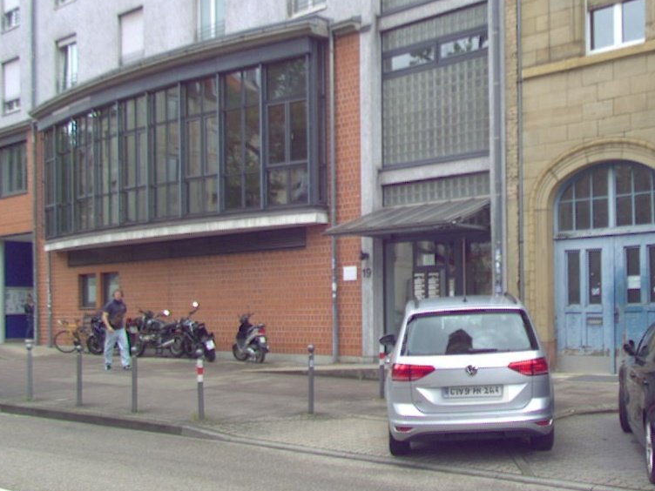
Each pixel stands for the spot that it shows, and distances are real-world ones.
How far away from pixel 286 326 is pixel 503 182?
6644 millimetres

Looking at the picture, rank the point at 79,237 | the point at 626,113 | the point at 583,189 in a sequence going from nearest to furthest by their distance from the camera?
the point at 626,113, the point at 583,189, the point at 79,237

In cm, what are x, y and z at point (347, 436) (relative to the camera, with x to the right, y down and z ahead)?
(26, 225, 1038)

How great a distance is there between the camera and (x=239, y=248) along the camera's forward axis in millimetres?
21737

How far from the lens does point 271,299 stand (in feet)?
68.1

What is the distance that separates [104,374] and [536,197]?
10205 millimetres

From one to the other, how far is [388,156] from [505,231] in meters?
3.91

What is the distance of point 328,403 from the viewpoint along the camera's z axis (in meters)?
13.1

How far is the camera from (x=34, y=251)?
3385cm

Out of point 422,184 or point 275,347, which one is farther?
point 275,347

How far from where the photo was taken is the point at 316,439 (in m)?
10.3

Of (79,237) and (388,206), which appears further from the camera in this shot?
(79,237)

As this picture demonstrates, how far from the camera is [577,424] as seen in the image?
414 inches

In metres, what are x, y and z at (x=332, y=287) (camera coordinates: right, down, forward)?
(0.13, 0.92, 19.25)

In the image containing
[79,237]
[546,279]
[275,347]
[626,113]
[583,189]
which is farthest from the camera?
[79,237]

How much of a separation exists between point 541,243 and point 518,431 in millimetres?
7673

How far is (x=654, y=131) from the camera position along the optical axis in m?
14.1

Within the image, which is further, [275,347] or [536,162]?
[275,347]

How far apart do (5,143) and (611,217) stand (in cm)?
2258

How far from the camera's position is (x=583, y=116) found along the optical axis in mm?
15009

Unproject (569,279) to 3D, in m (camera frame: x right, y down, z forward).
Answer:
(4.40, 0.59, 15.49)

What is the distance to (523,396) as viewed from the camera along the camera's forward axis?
833 cm

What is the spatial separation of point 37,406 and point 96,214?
10.6 metres
